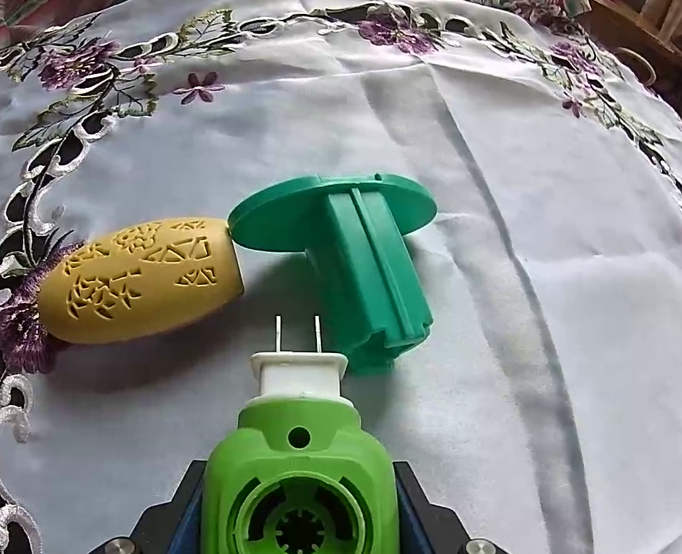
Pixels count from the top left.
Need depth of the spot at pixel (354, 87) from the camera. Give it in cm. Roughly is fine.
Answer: 22
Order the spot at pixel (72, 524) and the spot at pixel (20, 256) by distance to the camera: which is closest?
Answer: spot at pixel (72, 524)
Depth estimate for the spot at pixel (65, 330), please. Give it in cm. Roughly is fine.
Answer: 11
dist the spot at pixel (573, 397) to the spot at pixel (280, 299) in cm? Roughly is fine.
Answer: 12
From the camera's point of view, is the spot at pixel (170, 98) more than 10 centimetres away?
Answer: yes
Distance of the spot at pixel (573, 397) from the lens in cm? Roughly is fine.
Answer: 14
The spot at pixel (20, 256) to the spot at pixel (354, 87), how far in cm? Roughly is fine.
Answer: 19
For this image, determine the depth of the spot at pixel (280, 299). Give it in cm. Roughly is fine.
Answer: 14
